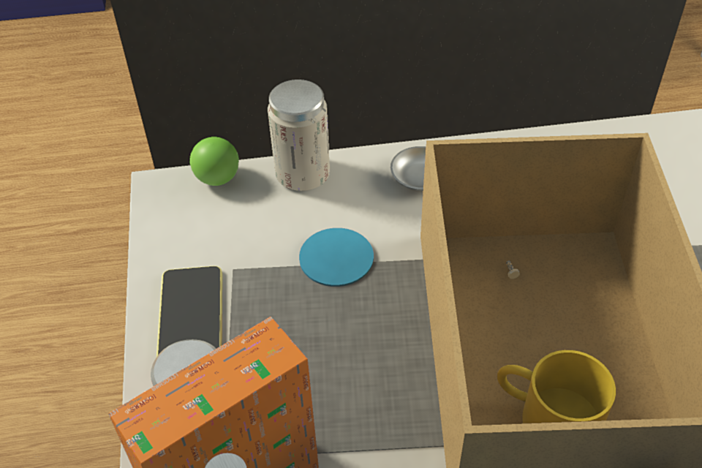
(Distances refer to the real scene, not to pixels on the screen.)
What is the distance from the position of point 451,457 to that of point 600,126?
620mm

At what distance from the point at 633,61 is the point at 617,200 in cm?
52.8

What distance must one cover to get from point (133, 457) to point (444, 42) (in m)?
0.926

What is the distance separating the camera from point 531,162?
1031mm

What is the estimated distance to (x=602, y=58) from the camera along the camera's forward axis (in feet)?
4.920

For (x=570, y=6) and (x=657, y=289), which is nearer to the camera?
(x=657, y=289)

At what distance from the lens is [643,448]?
78.9cm

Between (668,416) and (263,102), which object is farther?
(263,102)

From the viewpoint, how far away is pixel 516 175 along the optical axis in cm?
104.6

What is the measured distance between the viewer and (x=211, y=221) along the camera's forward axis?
1161 mm

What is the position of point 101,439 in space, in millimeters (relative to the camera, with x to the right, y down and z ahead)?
(-485, 400, 1675)

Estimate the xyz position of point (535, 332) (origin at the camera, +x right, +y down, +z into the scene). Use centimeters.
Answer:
(22.0, 11.7, 102.8)

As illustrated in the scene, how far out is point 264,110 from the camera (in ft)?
4.852

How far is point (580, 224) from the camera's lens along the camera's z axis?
111.8 centimetres

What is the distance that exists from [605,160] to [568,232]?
13.0 cm

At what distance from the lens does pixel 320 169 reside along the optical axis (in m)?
1.173

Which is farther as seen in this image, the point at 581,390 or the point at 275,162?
the point at 275,162
